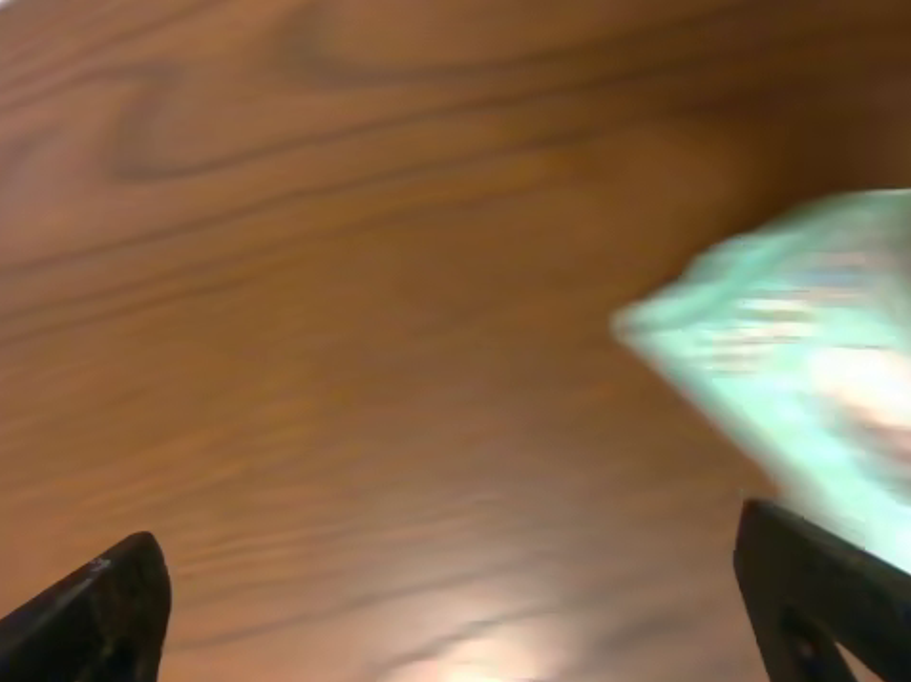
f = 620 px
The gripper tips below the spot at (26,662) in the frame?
no
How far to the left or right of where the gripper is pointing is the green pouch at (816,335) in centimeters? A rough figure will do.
11 centimetres right
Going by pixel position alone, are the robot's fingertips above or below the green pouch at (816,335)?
below
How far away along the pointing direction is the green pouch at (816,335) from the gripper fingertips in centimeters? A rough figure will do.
8 centimetres
